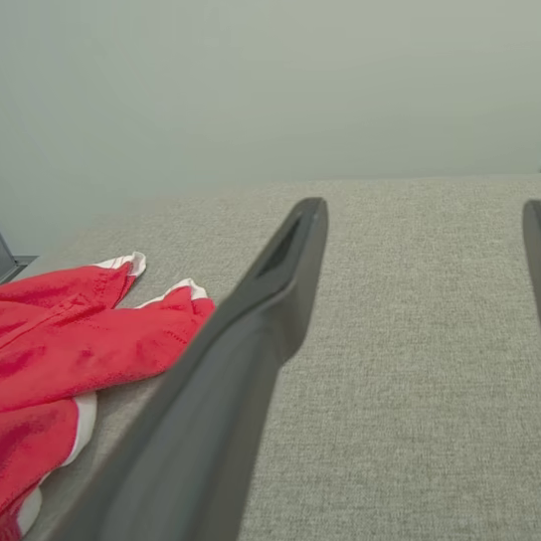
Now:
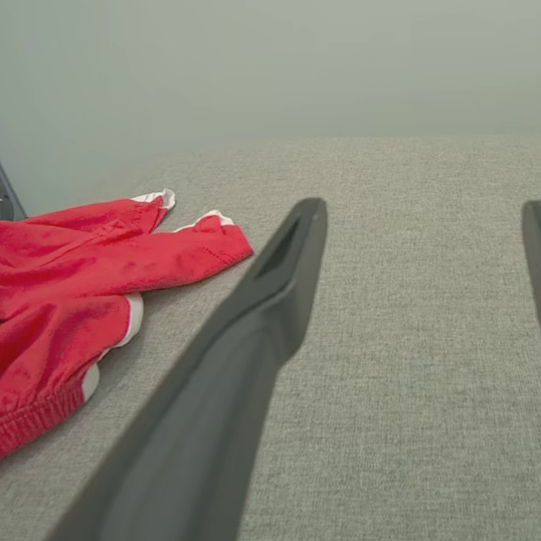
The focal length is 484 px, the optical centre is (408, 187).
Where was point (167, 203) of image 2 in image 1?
[136, 268]
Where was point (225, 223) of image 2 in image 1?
[197, 296]
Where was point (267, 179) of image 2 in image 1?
[248, 236]
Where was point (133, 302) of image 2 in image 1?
[84, 406]
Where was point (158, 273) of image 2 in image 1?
[114, 368]
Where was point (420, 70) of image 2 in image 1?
[417, 100]
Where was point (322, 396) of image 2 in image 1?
[300, 533]
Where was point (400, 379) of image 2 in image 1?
[392, 509]
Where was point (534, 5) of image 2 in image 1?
[535, 31]
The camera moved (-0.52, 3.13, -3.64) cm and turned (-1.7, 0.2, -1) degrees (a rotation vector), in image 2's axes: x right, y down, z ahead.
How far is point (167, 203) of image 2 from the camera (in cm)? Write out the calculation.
Same point in image 1: (136, 268)
Lens distortion: small
Corrected for the turn = (136, 268) rotated by (1.7, -0.2, 1) degrees = (134, 249)
Shift in y = 249 - 203 = 46 px
Pixels from centre = 249 - 187 = 62 px
Depth = (focal length * move down - pixels from centre * move ahead) / shift = (484 * 3.13 - 62 * (-3.64)) / 46 = (1514.92 - (-225.68)) / 46 = 1740.6 / 46 = 37.8 cm
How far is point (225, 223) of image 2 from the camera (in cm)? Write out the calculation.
Same point in image 1: (197, 296)
Lens distortion: small
Corrected for the turn = (197, 296) rotated by (1.7, -0.2, 1) degrees = (195, 277)
Shift in y = 277 - 223 = 54 px
Pixels from centre = 277 - 187 = 90 px
Depth = (focal length * move down - pixels from centre * move ahead) / shift = (484 * 3.13 - 90 * (-3.64)) / 54 = (1514.92 - (-327.6)) / 54 = 1842.52 / 54 = 34.1 cm
